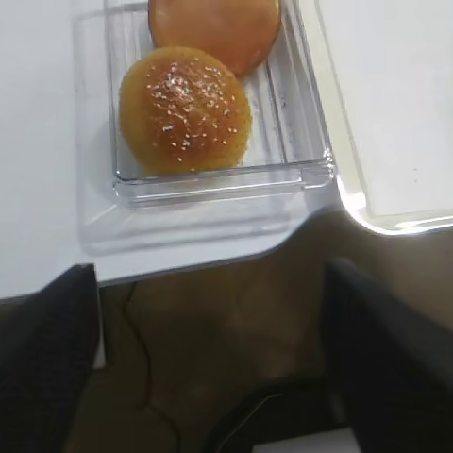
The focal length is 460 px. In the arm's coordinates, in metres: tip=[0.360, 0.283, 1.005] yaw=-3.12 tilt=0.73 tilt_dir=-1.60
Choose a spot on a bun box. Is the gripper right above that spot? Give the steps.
Bun box: at (206, 180)
Spot straight below the gripper: (185, 370)
Error right in the image: about 0.006 m
Error up in the image: about 0.096 m
Image right, in the arm's axes = (cos(yaw), sin(yaw)) = (cos(-3.12), sin(-3.12)) = (-1.000, -0.022)
Image up, in the arm's axes = (-sin(yaw), cos(yaw)) = (0.022, -1.000)
Move = error right * image right + error up * image up = 0.006 * (-1.000, -0.022) + 0.096 * (0.022, -1.000) = (-0.004, -0.096) m
New position = tip + move = (0.360, 0.283) + (-0.004, -0.096) = (0.356, 0.187) m
Distance to move = sqrt((-0.004)^2 + (-0.096)^2) = 0.096 m
Lined up (within 0.02 m)? 0.096 >= 0.02, so no
